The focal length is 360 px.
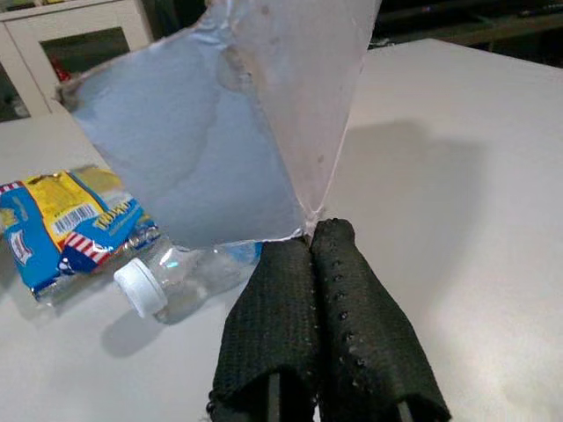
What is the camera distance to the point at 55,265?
22.2 centimetres

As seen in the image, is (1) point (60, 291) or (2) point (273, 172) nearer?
(2) point (273, 172)

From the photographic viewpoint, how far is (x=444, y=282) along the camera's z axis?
19.0cm

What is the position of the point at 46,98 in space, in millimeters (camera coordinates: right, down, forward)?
(-683, -315, 1024)

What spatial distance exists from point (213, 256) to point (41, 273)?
112 millimetres

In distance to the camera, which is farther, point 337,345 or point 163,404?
point 163,404

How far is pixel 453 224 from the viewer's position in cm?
22.6

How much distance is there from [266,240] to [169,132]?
3.4 centimetres

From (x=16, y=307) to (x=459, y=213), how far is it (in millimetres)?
292

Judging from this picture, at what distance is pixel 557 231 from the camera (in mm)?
209

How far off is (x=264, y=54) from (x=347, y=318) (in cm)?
4.7

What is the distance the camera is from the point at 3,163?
17.33 inches

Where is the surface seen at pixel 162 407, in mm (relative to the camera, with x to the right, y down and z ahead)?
(-53, 89, 156)

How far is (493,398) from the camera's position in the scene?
0.457 feet

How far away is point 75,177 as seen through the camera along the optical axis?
300mm

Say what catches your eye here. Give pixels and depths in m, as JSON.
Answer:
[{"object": "plastic bottle", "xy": [177, 277], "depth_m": 0.200}, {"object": "blue snack packet", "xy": [65, 225], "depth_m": 0.240}, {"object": "cardboard sheet", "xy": [237, 113], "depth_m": 0.061}]

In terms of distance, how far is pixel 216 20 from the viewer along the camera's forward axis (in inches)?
1.97

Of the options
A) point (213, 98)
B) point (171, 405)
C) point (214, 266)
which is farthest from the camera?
point (214, 266)
